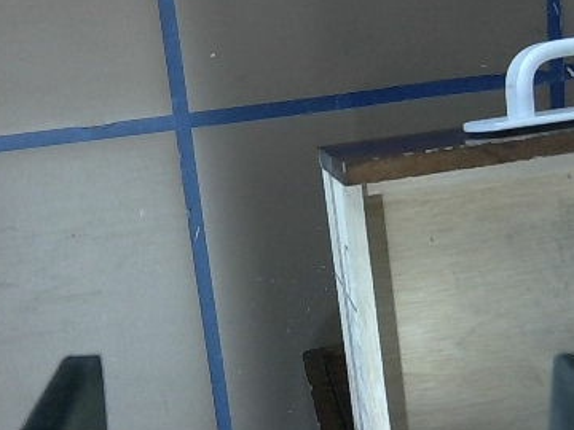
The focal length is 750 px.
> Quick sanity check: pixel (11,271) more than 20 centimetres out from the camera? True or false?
True.
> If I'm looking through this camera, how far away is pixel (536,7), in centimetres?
About 46.4 centimetres.
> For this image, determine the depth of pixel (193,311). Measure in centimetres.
About 49.4 centimetres.
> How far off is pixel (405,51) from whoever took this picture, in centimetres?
About 46.4 centimetres.
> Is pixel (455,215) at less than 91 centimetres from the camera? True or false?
True.
